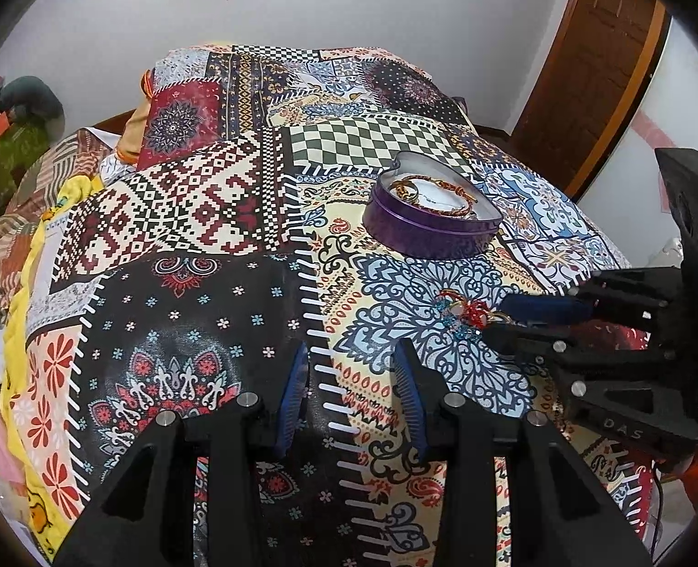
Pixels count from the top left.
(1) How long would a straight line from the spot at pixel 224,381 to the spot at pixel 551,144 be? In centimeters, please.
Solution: 217.3 cm
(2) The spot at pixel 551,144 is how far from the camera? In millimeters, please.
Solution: 1385 mm
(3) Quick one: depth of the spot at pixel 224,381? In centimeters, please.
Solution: 11.9 cm
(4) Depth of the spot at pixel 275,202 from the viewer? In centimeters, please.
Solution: 20.4 cm
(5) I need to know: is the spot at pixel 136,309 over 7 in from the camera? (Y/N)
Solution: N
